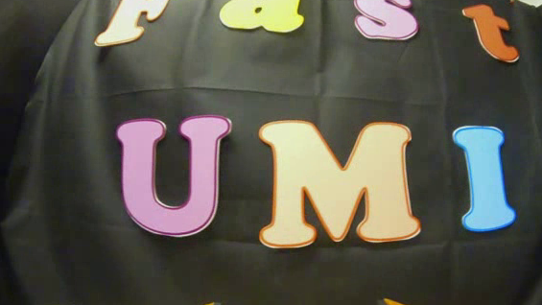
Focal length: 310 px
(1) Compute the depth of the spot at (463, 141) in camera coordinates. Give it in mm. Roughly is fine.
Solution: 593
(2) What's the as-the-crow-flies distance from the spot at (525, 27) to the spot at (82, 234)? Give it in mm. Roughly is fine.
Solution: 1483
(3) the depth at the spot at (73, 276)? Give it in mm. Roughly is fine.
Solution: 658
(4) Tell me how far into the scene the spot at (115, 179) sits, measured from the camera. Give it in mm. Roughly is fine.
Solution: 656
